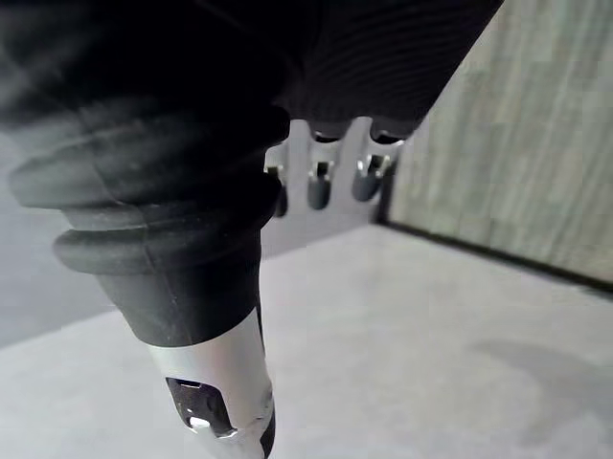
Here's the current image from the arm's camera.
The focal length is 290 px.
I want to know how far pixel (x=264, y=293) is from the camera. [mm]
~533mm
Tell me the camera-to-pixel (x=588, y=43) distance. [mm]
~424mm
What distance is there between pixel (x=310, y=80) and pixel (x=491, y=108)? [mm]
~655mm
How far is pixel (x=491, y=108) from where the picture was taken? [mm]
~559mm
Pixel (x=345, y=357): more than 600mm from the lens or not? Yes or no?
No
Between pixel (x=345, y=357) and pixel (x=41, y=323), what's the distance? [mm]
~474mm
